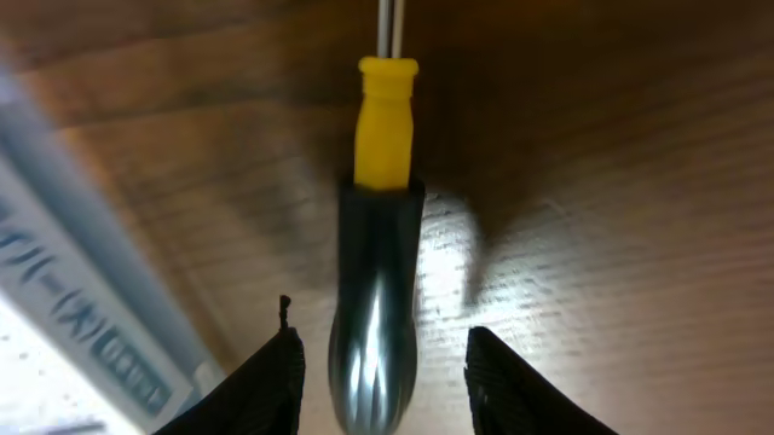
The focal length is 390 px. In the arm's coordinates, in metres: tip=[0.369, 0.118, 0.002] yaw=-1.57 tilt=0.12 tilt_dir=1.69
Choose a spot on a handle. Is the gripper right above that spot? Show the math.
Handle: pixel (381, 381)
Going straight down, the gripper lands at: (382, 359)
Error right in the image ≈ 0.001 m
Error up in the image ≈ 0.003 m
Image right, in the arm's axes = (cos(yaw), sin(yaw)) = (cos(-1.57), sin(-1.57)) = (0.001, -1.000)
Image up, in the arm's axes = (-sin(yaw), cos(yaw)) = (1.000, 0.001)
Move = error right * image right + error up * image up = 0.001 * (0.001, -1.000) + 0.003 * (1.000, 0.001) = (0.003, -0.001) m
New position = tip + move = (0.369, 0.118) + (0.003, -0.001) = (0.372, 0.117) m
Distance to move = sqrt(0.003^2 + (-0.001)^2) = 0.003 m
Lined up (within 0.02 m)? 0.003 < 0.02, so yes
